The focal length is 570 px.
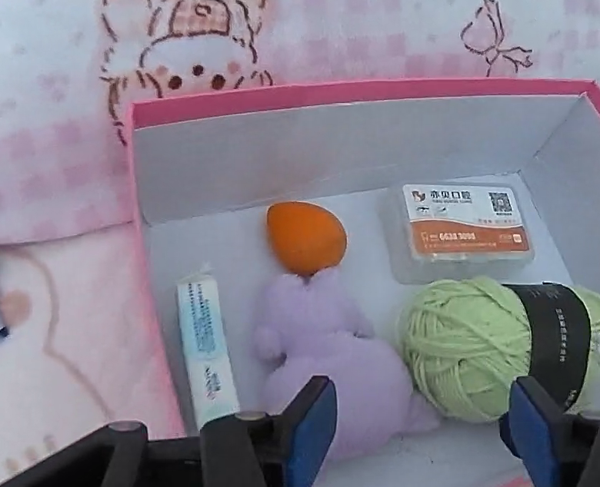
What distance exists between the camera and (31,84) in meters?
0.27

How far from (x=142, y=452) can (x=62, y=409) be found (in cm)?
21.6

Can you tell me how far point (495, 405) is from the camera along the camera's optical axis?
0.27 meters

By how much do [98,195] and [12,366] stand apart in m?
0.11

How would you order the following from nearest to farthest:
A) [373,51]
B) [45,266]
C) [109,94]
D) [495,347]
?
[495,347], [109,94], [45,266], [373,51]

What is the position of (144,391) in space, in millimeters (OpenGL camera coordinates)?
(-85, -76, -291)

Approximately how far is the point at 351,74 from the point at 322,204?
0.274 ft

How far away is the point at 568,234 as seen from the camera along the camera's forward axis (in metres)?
0.37

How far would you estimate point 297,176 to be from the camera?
0.34m

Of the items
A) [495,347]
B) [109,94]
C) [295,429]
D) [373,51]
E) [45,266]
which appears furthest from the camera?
[373,51]

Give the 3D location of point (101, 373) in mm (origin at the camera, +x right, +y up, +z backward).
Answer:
(-109, -68, -290)

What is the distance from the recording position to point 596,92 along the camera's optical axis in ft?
1.05

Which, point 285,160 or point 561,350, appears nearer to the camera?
point 561,350

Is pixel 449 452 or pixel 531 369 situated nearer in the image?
pixel 531 369

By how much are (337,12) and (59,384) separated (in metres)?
0.26

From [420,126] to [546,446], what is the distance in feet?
0.81

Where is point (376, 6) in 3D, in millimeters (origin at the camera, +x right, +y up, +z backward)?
(42, 146, -330)

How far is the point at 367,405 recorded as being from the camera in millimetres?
273

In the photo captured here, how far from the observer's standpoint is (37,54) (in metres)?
0.26

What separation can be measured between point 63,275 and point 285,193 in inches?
5.58

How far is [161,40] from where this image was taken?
0.937 feet

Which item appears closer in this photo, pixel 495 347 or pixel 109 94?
pixel 495 347

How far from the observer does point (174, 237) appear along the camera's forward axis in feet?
1.10
